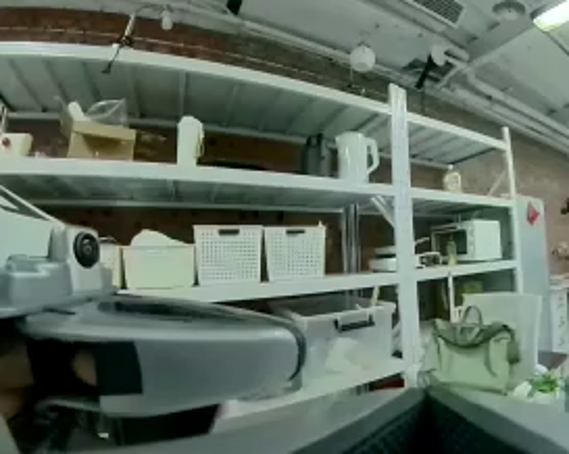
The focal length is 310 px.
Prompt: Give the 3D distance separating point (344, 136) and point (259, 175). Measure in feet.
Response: 1.6

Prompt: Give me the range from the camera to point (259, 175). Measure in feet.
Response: 4.1

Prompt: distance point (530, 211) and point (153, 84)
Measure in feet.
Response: 7.8

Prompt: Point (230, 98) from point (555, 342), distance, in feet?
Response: 9.6

